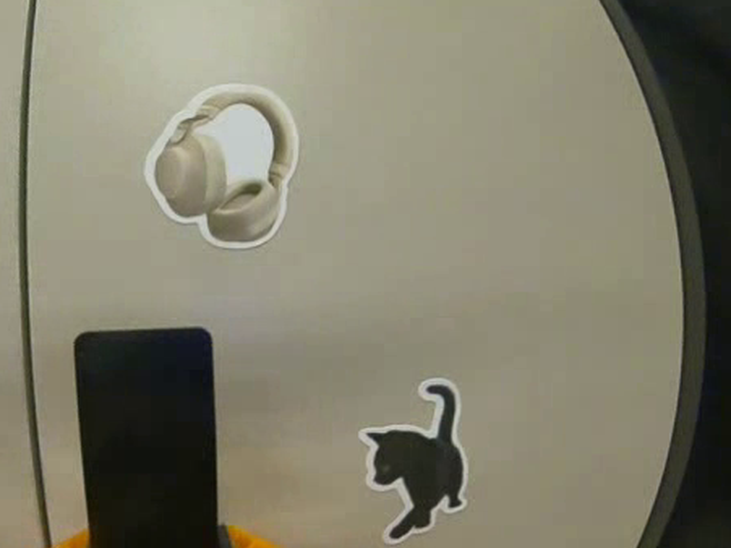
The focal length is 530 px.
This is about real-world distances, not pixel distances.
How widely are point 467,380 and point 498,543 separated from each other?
76mm

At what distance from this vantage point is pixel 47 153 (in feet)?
0.42

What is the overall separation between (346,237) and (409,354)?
0.04 m

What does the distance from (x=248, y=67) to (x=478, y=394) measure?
0.14 meters

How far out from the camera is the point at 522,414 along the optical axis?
0.574 feet

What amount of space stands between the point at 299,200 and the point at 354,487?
0.332 feet

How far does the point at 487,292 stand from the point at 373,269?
0.04 m

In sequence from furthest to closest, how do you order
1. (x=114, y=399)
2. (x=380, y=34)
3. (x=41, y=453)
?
(x=380, y=34)
(x=41, y=453)
(x=114, y=399)

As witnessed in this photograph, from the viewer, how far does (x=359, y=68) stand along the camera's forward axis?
0.17 m

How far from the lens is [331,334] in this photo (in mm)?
153

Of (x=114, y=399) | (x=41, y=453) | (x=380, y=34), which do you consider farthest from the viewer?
(x=380, y=34)

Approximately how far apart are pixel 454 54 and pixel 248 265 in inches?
4.76

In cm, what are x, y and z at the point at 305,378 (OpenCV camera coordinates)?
(-1.7, 3.4, 14.9)

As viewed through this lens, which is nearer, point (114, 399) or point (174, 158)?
point (114, 399)

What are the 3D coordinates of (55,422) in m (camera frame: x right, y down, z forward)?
(-0.085, 0.049, 0.123)

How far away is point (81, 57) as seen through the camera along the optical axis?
13.6cm

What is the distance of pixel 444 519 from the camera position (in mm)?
163

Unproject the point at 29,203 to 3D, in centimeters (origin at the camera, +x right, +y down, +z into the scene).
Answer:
(-9.5, -2.5, 12.6)

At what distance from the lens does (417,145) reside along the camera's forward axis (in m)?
0.17

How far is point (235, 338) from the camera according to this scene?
143 mm

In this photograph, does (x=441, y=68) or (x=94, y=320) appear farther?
(x=441, y=68)

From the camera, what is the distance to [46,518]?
0.12 meters
